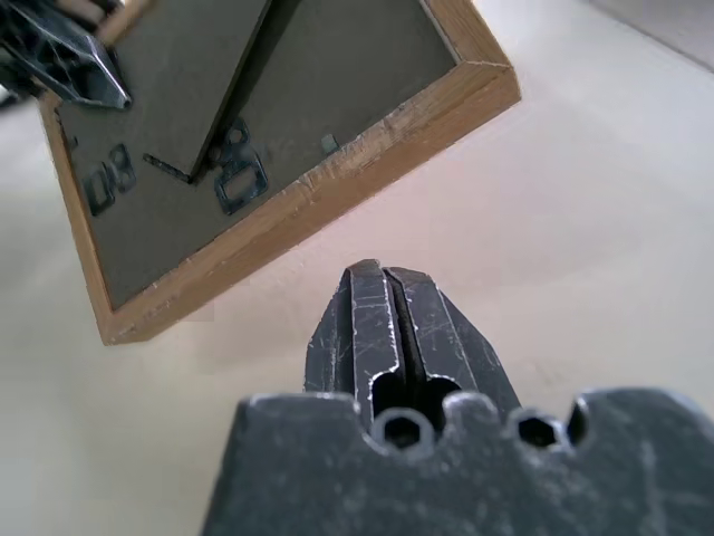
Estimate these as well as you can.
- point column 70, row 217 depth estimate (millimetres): 195
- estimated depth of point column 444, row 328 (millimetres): 71
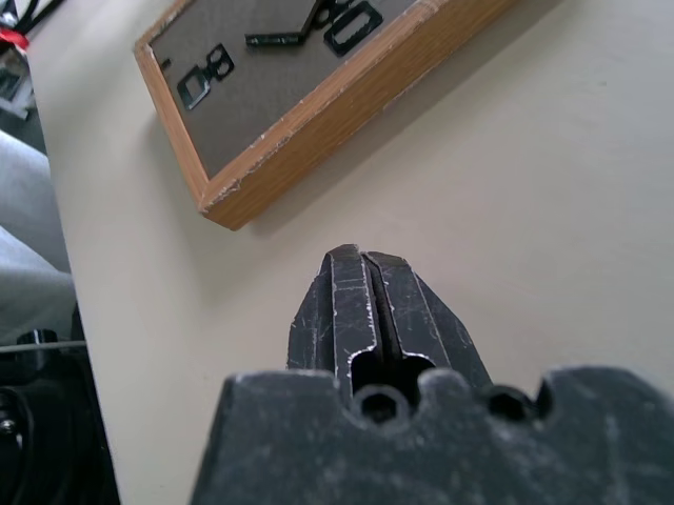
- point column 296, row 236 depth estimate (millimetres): 159
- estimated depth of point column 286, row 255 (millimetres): 158
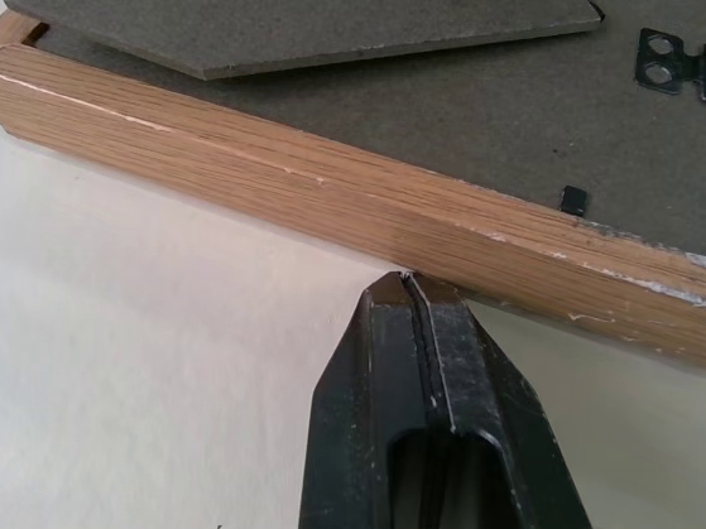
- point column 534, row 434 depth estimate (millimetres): 60
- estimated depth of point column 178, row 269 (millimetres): 103
